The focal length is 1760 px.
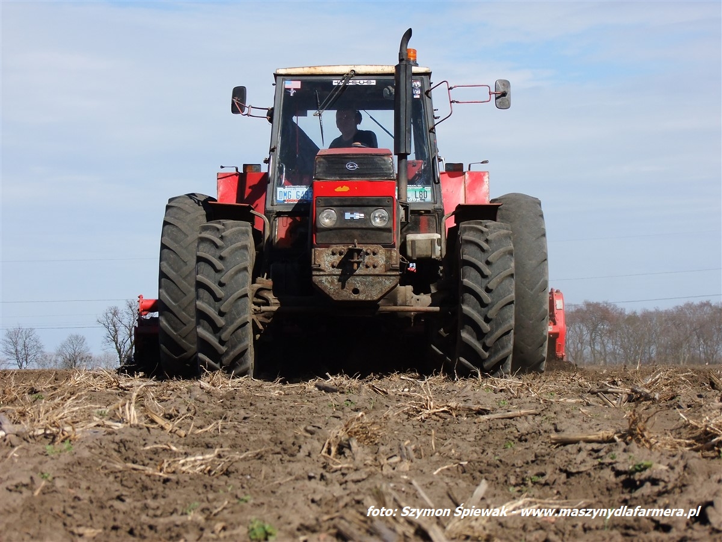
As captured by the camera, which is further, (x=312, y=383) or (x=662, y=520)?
(x=312, y=383)

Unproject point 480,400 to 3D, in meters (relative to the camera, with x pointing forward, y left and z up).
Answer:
(11.84, -0.80, -0.87)

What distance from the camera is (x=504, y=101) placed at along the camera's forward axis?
1611 centimetres

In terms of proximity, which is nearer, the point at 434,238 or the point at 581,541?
the point at 581,541

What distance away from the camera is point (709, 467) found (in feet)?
25.9

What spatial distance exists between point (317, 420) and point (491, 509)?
3.24 meters

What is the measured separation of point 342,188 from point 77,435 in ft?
18.1

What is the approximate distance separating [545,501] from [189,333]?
7441 millimetres

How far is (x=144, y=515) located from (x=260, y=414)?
360 centimetres

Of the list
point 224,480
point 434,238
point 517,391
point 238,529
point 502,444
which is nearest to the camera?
point 238,529

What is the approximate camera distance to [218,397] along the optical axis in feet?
39.2

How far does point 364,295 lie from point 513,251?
129cm

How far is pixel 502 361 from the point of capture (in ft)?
46.0

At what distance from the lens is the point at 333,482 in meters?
8.02

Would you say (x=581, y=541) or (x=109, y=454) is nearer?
(x=581, y=541)

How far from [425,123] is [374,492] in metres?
9.74

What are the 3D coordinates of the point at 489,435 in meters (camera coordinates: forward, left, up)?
(9.98, -0.73, -0.93)

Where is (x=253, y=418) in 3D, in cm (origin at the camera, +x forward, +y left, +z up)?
(1052, 64, -88)

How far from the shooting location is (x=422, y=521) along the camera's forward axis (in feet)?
22.4

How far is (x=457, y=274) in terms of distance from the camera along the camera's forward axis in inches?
571

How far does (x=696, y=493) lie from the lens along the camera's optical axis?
7305 mm

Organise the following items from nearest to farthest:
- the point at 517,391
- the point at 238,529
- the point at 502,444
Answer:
the point at 238,529, the point at 502,444, the point at 517,391

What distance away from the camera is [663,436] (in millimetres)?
9242
